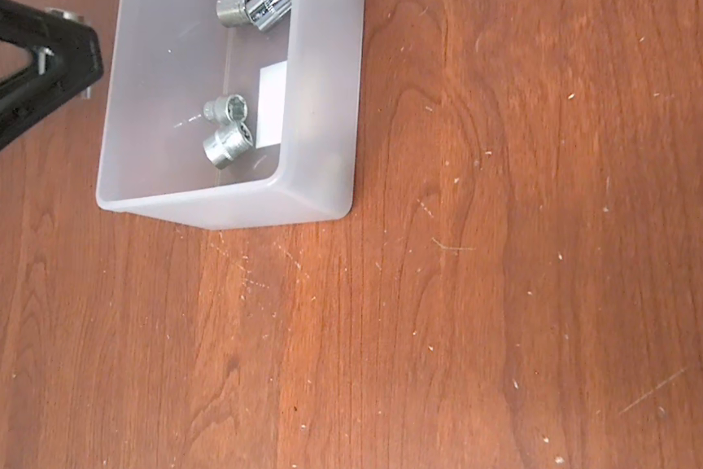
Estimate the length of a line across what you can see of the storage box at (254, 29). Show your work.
True span ≈ 12.3 cm
Endpoints: (117, 20), (361, 37)
Span in the image = √((361 - 117)² + (37 - 20)²) = 245 px
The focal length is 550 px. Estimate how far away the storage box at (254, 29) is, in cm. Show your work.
Distance from the camera = focal length · true span / span in the image = 550 · 12.3 / 245 = 27.6 cm
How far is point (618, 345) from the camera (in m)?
0.21
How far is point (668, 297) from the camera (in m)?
0.20
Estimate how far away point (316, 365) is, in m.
0.27
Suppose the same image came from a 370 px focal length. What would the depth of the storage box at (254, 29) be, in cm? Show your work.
Distance from the camera = focal length · true span / span in the image = 370 · 12.3 / 245 = 18.6 cm
